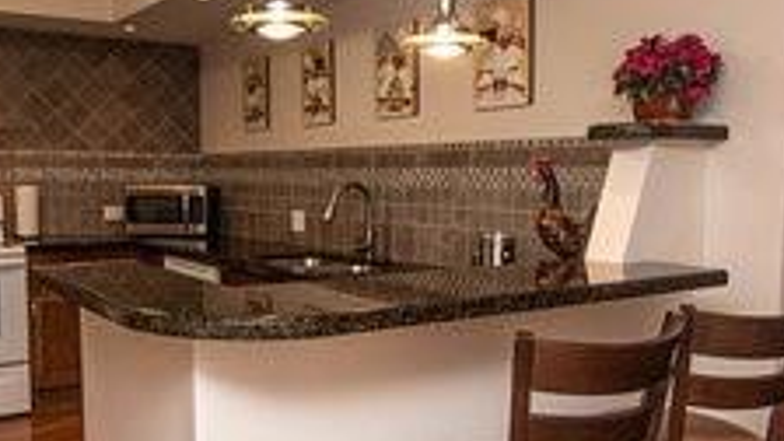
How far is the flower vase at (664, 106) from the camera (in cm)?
235.4
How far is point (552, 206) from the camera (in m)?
2.408
